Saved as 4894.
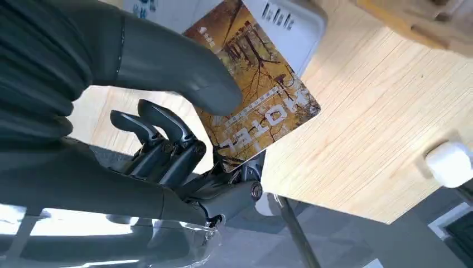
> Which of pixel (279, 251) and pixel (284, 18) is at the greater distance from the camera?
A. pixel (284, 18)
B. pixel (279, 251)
B.
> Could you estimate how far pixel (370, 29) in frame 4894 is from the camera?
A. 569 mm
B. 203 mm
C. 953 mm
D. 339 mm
B.
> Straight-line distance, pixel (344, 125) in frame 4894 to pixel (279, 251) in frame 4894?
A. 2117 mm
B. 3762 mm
A.
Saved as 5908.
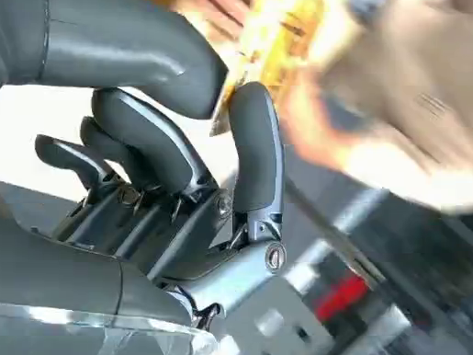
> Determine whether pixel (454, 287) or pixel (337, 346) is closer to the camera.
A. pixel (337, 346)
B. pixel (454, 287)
A.
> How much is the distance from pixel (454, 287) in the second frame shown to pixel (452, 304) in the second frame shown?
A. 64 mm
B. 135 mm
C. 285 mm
B.
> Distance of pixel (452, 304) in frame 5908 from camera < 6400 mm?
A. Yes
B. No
A.
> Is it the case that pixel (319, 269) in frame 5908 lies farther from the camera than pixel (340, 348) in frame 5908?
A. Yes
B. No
A.
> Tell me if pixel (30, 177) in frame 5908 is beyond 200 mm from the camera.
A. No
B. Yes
B.
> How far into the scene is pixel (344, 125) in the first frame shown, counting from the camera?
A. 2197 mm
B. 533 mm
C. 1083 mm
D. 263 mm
D.
